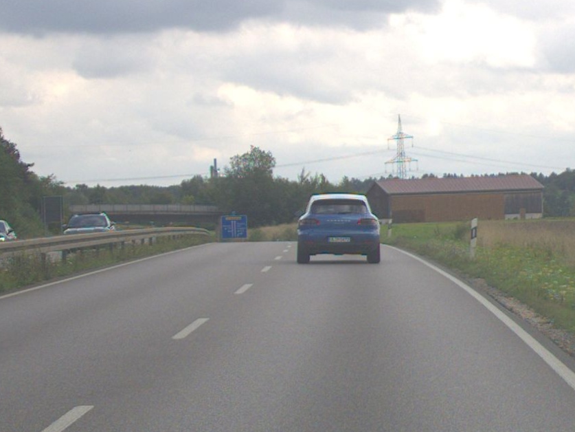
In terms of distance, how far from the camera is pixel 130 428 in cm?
1508

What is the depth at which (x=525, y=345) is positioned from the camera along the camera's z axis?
22.9 metres

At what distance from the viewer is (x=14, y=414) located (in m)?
16.3

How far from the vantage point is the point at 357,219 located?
53.0 m

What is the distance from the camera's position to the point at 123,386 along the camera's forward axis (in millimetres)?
18284

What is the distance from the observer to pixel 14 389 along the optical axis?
725 inches

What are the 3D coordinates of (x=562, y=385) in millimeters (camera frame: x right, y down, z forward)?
(2156, 1317, 18336)

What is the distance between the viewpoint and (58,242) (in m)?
48.3

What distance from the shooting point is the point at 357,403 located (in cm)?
1679

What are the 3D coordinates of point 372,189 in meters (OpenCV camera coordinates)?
(1.88, -0.58, 51.88)

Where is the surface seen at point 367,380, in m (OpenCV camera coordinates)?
(0.64, 1.30, 18.87)

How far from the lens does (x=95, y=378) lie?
19248 millimetres
